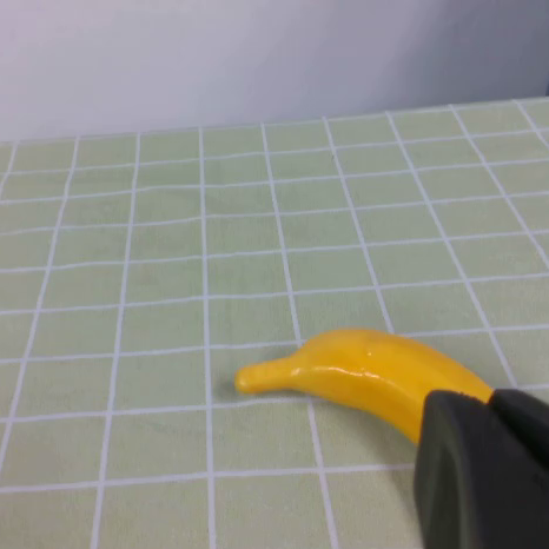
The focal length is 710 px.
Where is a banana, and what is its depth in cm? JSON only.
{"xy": [383, 374], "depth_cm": 31.2}
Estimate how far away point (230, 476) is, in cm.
31.9
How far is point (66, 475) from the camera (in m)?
0.328
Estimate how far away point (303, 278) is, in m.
0.419
